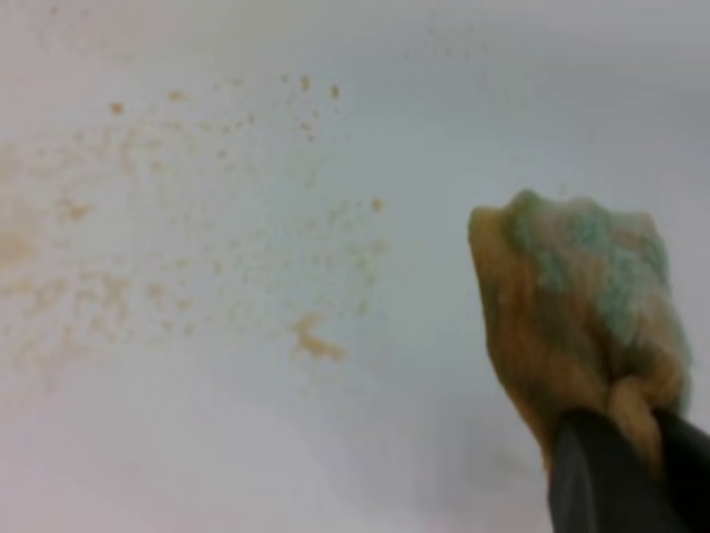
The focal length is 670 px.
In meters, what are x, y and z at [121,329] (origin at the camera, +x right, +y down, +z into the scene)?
(-0.090, 0.017, 0.276)

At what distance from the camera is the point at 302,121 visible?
0.286 meters

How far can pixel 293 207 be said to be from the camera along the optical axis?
279mm

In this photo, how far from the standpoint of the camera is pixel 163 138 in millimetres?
290

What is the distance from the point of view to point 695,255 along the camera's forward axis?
0.262 metres

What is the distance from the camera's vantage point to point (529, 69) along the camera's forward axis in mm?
282

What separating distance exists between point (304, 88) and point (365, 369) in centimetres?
12.2

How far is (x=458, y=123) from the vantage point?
11.04 inches

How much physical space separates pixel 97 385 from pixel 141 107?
0.392 feet

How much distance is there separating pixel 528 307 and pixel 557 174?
0.175 m

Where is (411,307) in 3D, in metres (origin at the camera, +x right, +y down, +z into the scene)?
(0.027, 0.008, 0.267)

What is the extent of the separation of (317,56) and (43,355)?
0.554 ft

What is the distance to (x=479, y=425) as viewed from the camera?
25.7 cm

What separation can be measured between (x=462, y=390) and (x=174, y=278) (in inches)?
4.89

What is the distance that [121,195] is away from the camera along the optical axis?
286 mm

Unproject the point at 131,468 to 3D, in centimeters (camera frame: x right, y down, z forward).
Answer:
(-8.2, 7.1, 26.5)

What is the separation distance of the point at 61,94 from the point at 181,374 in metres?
0.135

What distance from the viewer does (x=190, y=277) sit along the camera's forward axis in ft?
0.910
